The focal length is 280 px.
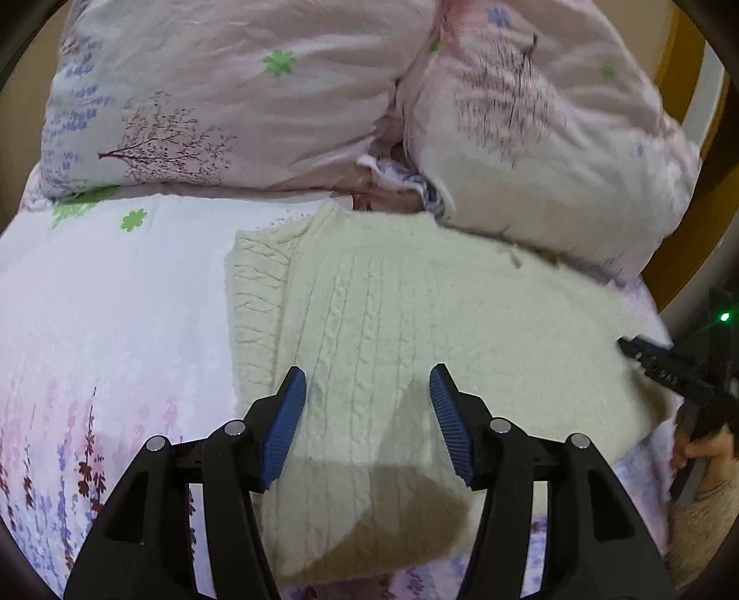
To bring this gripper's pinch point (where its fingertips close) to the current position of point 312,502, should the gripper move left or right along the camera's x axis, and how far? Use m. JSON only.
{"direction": "left", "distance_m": 0.021}

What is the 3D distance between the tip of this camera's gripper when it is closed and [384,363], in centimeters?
1.0

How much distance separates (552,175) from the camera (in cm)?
21.2

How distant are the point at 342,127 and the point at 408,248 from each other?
116mm

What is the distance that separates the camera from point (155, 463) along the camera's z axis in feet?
0.171

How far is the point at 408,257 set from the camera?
0.658ft

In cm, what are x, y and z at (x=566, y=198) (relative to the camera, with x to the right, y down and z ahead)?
(20.0, -10.3, 22.5)

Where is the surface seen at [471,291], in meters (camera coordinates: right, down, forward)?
(0.072, -0.006, 0.191)

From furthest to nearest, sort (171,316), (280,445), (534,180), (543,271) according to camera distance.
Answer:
(543,271) → (534,180) → (171,316) → (280,445)

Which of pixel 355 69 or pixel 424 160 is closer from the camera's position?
pixel 355 69

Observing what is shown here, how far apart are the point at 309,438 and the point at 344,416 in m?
0.018

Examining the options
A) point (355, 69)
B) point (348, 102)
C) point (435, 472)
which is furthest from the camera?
point (348, 102)

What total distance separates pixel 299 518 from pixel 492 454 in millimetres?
75

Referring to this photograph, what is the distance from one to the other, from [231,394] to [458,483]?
0.115 m

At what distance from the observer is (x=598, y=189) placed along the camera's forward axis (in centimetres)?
21.3

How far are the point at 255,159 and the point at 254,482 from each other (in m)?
0.210

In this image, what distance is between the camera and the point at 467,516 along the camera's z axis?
0.313ft

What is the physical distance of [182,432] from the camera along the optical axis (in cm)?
10.2

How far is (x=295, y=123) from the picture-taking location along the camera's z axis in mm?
178

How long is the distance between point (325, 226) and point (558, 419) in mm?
201

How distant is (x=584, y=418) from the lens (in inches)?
5.44

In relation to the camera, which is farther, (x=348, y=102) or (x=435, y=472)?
(x=348, y=102)

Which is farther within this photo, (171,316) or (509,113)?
(509,113)

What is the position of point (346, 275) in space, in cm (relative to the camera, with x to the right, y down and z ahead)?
(-1.3, -1.4, 16.6)

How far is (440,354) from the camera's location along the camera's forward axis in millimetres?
147

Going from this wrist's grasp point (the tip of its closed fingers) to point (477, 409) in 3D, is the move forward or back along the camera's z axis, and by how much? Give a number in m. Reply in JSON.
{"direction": "back", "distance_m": 0.044}

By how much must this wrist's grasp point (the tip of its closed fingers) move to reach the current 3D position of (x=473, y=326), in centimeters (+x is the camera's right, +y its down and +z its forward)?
(6.5, -1.8, 3.7)
